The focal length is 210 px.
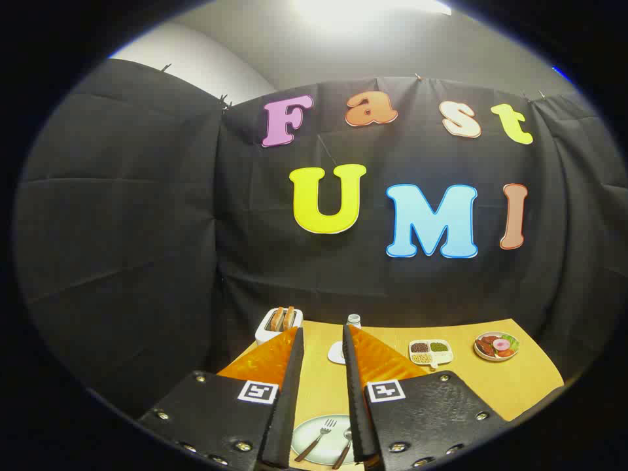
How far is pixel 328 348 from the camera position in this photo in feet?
2.148

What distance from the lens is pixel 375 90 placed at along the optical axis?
0.762 m

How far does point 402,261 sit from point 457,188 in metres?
0.416

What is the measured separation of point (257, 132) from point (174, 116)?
1.393 feet

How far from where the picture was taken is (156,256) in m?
0.632

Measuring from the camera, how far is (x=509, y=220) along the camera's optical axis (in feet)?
2.126

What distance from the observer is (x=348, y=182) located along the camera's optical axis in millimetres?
809

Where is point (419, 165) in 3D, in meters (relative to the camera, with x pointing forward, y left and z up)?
(0.743, -0.416, 0.329)

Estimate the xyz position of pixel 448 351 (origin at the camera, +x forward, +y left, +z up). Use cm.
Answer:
(54.7, -47.7, -47.5)

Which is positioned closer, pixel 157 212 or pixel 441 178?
pixel 157 212

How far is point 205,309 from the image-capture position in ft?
2.762

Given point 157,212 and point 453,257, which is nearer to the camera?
point 157,212

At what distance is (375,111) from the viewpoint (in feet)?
2.537

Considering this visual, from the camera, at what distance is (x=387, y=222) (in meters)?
0.785

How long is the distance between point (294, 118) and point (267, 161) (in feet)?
0.895

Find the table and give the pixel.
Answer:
(511, 386)

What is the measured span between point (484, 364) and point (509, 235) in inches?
24.83

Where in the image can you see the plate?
(308, 439)

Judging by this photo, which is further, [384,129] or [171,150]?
[384,129]
